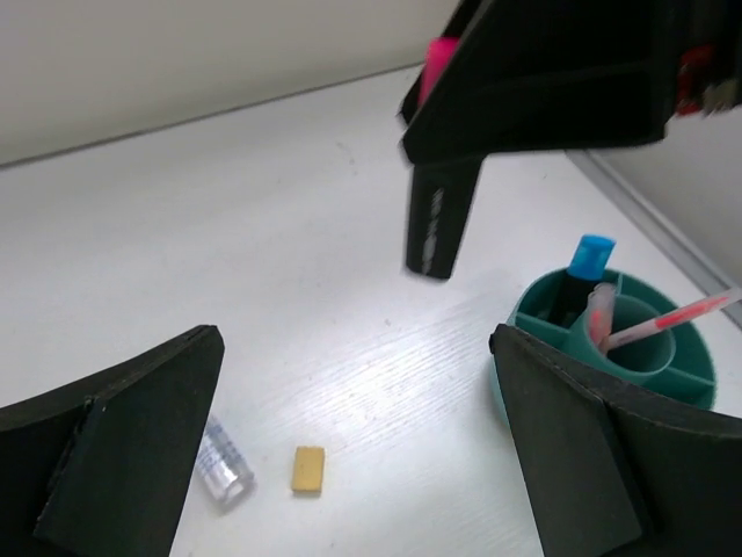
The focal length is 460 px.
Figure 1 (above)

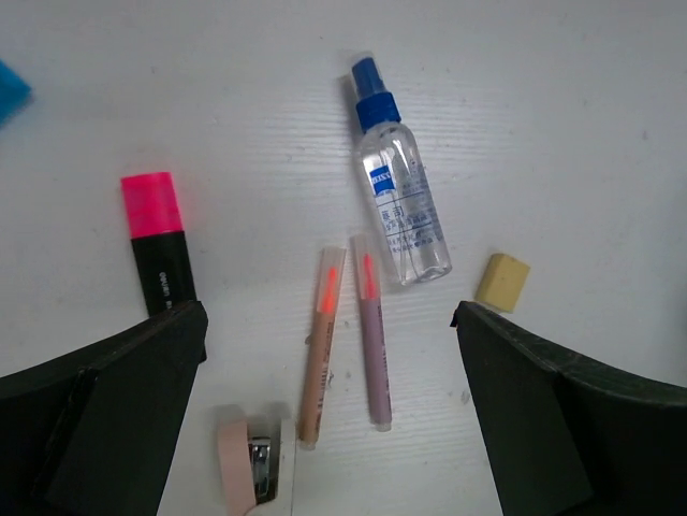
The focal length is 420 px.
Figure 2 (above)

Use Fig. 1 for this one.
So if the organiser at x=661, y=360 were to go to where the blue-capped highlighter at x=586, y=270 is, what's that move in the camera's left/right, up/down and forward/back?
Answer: 1.3 inches left, 2.5 inches up, 1.6 inches forward.
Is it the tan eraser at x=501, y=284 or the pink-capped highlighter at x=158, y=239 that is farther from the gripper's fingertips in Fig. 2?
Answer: The tan eraser.
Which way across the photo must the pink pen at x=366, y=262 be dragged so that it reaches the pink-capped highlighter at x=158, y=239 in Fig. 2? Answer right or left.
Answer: Left.
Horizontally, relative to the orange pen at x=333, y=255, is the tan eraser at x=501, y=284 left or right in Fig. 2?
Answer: Right.
